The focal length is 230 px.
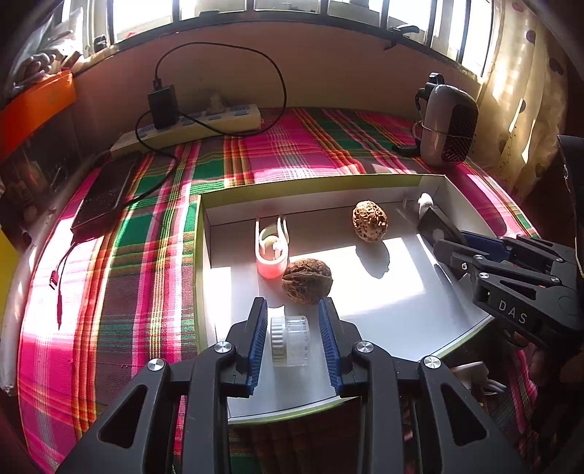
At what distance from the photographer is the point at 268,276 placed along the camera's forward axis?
0.487 feet

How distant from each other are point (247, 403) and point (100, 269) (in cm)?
16.7

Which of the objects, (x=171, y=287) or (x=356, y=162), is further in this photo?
(x=356, y=162)

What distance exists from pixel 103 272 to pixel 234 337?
153 mm

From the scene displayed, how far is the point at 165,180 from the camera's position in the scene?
225 millimetres

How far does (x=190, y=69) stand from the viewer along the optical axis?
28.6 cm

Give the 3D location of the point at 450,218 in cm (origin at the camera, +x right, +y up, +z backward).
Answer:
(17.1, 3.2, -19.9)

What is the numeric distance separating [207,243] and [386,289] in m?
0.133

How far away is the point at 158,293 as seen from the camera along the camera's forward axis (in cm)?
14.0

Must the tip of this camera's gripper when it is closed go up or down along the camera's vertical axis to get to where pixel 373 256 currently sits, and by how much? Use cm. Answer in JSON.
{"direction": "up", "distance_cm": 2.8}

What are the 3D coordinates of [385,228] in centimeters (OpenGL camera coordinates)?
(7.0, 1.5, -16.1)

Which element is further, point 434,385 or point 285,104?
point 285,104

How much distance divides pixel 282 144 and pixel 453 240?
235 millimetres

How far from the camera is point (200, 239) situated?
0.136 m

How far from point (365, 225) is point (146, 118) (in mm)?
441

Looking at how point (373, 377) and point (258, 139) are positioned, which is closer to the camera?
point (373, 377)

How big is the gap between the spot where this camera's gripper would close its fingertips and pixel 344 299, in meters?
0.037

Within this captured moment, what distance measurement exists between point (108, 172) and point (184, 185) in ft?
0.506

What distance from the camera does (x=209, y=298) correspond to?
0.434ft

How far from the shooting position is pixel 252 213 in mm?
177

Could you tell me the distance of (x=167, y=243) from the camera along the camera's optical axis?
16.7 centimetres

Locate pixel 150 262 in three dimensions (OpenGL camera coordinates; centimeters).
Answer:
(-11.4, -1.2, -15.5)

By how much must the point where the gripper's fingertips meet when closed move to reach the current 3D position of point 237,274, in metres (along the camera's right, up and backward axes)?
(-0.038, 0.017, -0.021)

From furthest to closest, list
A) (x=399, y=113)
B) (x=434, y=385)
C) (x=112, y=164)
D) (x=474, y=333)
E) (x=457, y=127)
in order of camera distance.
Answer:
(x=399, y=113) → (x=112, y=164) → (x=457, y=127) → (x=474, y=333) → (x=434, y=385)

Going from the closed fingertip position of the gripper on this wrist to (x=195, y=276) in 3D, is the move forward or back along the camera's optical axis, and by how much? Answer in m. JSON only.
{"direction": "back", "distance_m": 0.022}

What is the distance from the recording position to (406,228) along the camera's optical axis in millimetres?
187

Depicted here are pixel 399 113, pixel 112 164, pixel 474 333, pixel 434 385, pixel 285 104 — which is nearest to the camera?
pixel 434 385
